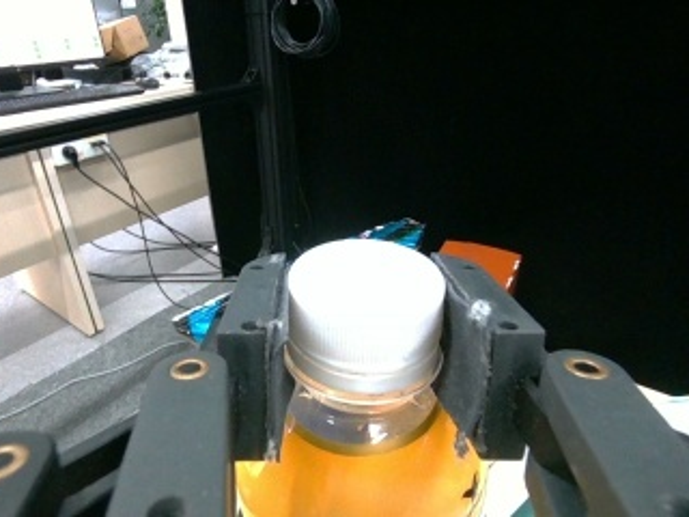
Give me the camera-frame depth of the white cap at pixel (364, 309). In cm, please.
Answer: Somewhere near 8.4 centimetres.
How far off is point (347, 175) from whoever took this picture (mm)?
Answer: Maybe 1301 millimetres.
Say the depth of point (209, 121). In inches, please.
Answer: Close to 49.6 inches.
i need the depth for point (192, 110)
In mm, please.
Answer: Its depth is about 1104 millimetres.
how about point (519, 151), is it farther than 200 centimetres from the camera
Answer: No.
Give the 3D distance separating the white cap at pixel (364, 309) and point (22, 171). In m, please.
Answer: It comes to 1.492 metres.
